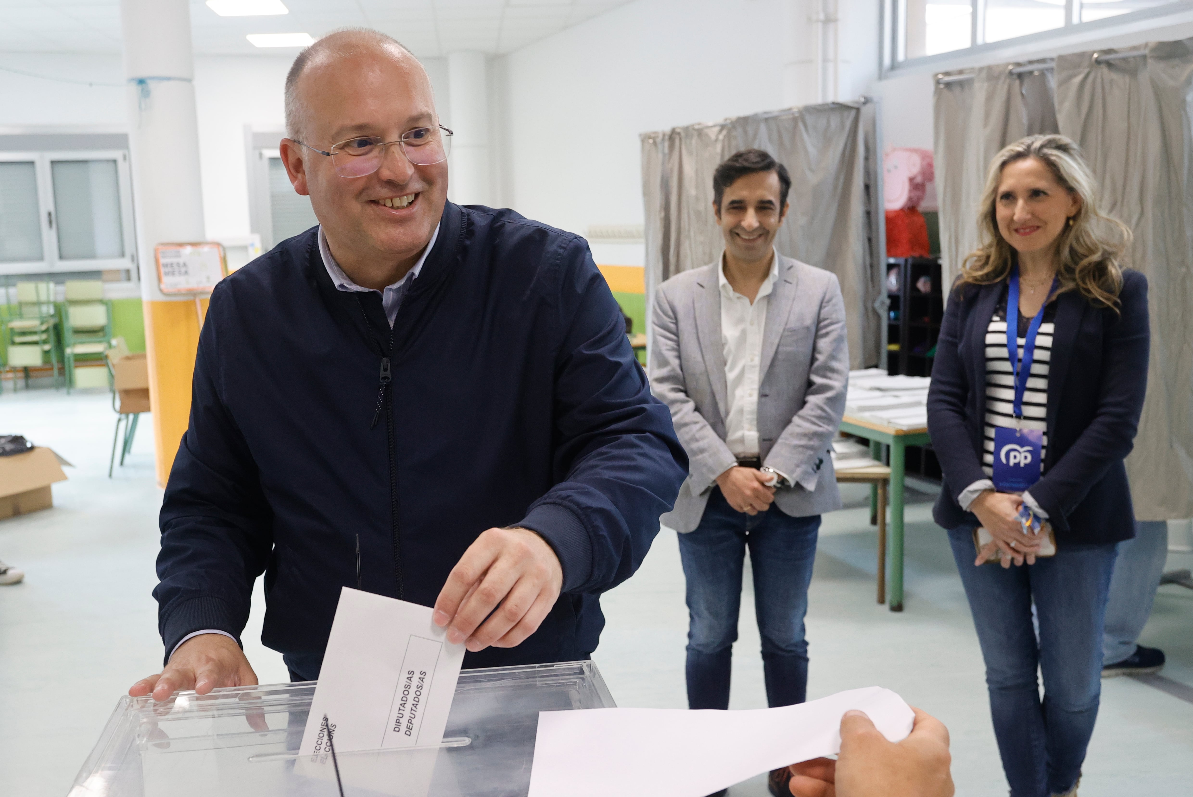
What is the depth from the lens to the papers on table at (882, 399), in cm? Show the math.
Edge pixels: (846, 399), (927, 399)
True span across the line of sight ≈ 36.0 cm
Span in pixels = 927 − 846 = 81 px
Focal length ≈ 950 px
Depth = focal length × true span / span in pixels = 950 × 36.0 / 81 = 422.2 cm
